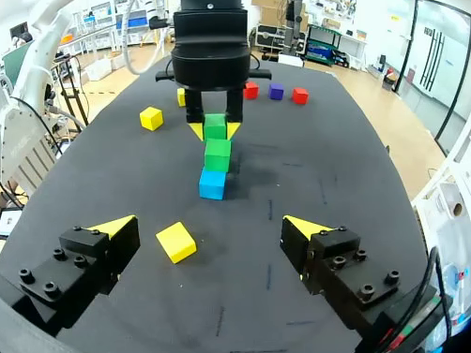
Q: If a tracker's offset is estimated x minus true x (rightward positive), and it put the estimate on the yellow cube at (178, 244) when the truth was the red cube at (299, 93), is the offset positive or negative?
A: negative
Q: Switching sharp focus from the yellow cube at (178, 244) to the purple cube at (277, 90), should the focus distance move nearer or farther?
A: farther
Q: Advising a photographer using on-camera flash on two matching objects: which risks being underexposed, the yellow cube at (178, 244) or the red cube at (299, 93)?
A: the red cube
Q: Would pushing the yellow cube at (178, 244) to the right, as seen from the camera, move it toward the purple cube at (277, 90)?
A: yes
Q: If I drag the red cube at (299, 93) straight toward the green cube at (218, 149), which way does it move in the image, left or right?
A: left
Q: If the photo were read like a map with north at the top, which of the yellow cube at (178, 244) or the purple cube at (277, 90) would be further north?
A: the purple cube
